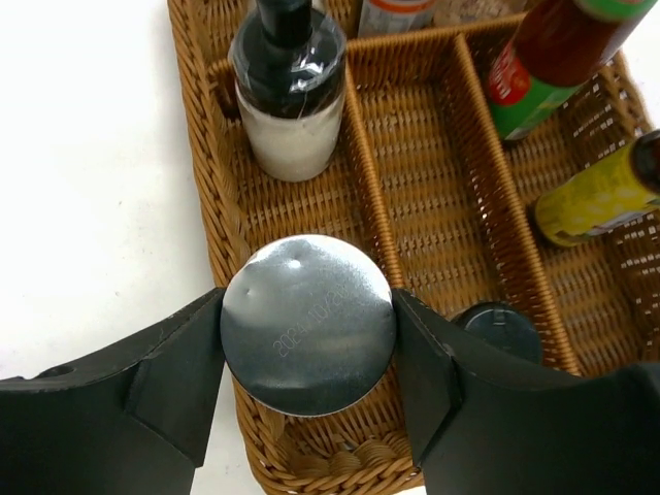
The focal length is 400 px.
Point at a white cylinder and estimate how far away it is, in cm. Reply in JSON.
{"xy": [292, 149], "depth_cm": 24.9}
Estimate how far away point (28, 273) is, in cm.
29.1
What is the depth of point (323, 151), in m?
0.27
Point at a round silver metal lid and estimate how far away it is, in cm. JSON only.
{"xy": [307, 322], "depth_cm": 12.5}
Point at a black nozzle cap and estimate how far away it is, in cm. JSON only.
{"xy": [285, 18], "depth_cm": 17.3}
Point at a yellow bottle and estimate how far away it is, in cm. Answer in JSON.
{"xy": [617, 190], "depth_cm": 21.5}
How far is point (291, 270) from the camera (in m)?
0.13
